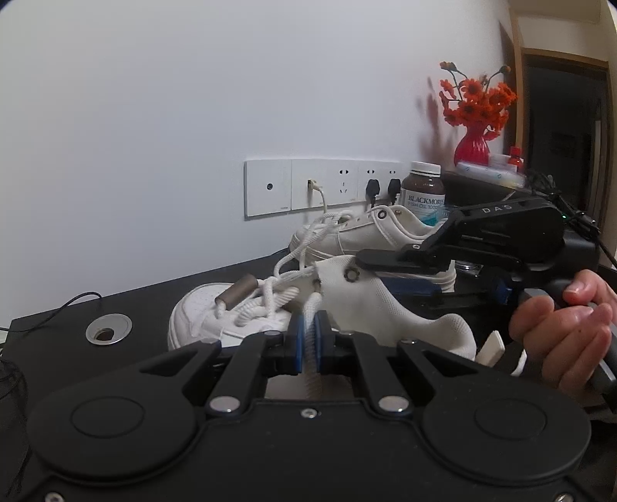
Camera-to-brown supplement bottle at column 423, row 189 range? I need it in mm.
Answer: Approximately 591mm.
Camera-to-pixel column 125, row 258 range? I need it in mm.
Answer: Approximately 362mm.
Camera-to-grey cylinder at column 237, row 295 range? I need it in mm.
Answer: Approximately 203mm.
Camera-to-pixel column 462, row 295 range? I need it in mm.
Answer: Approximately 204mm.
